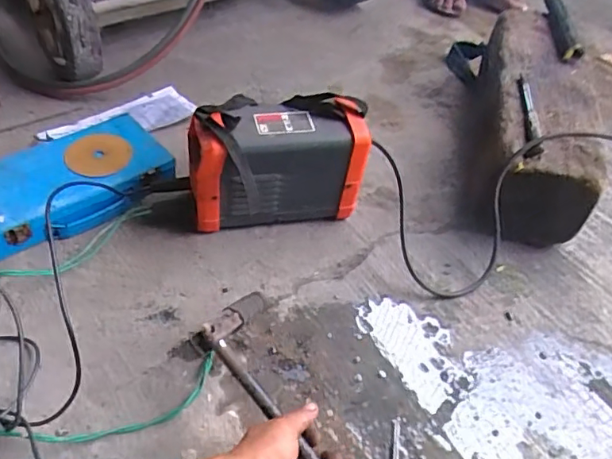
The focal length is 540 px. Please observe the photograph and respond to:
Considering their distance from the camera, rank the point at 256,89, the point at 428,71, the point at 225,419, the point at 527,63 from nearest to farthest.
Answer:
the point at 225,419 < the point at 527,63 < the point at 256,89 < the point at 428,71

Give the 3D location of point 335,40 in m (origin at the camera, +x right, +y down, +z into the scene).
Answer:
(0.069, -0.447, 1.294)

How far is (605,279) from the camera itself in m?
0.856

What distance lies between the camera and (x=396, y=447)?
629 millimetres

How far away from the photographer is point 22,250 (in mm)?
726

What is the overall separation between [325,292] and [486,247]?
269mm

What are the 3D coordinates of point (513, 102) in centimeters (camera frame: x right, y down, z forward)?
(32.6, -20.0, 88.3)

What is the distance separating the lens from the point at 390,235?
0.854 metres

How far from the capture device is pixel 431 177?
0.964m

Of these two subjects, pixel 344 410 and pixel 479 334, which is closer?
pixel 344 410

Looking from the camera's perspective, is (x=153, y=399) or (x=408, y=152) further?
(x=408, y=152)

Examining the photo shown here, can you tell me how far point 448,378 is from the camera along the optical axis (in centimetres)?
70.2

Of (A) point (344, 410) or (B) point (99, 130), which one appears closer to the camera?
(A) point (344, 410)

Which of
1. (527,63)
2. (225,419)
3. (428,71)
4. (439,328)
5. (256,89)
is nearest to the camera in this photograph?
(225,419)

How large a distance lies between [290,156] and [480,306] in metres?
0.342

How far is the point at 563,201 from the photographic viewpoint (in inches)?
32.09

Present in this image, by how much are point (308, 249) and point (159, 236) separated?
0.223 meters

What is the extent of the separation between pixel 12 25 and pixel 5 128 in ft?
0.844

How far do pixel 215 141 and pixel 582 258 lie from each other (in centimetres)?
59.7

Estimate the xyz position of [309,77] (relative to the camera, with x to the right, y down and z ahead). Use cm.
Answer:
(0.8, -31.7, 113.4)

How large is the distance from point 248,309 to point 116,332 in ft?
0.612

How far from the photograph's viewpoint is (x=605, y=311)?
2.659 feet

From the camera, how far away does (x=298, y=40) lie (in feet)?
4.169
